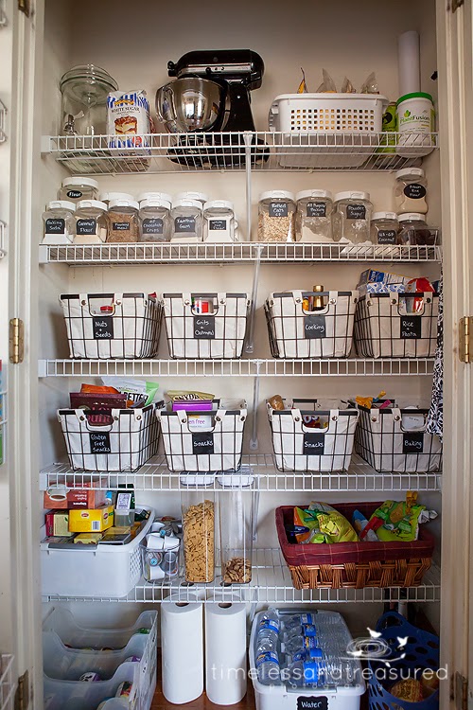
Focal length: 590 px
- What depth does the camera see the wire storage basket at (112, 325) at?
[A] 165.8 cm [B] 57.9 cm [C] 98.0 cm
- [A]
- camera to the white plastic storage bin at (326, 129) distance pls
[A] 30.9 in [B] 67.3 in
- [B]
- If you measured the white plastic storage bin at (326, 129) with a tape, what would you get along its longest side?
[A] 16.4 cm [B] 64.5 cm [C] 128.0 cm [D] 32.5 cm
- [D]
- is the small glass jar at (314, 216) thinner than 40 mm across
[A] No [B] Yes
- [A]
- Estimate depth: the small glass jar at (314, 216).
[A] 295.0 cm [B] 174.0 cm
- [B]
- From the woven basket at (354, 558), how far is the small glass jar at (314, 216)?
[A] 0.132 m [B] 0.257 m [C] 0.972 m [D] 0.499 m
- [C]
